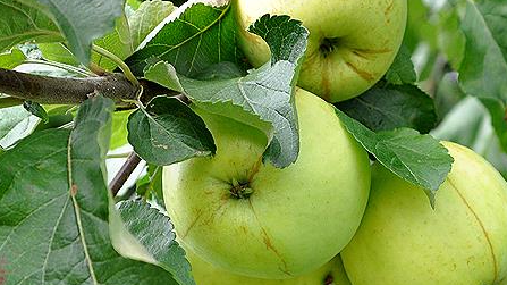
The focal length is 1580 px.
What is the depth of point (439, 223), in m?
0.538
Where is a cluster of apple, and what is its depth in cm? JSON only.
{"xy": [330, 190], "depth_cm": 51.1}
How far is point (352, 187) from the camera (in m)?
0.518
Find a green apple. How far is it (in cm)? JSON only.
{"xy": [270, 195], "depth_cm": 51.0}
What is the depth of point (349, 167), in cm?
51.8
